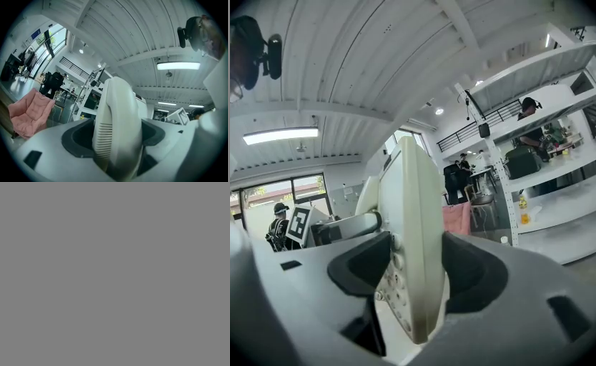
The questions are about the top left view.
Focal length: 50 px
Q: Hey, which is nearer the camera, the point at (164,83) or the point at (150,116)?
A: The point at (164,83) is the nearer one.
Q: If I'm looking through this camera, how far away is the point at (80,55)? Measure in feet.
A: Around 17.2 ft.
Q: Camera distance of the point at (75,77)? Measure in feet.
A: 17.8 ft or so.
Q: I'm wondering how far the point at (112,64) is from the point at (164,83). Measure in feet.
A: That's roughly 7.7 ft.
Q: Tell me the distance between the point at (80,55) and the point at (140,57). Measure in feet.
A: About 23.5 ft apart.
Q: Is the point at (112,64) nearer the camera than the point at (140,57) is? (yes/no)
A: no
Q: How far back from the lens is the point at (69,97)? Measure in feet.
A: It's 14.0 ft away.
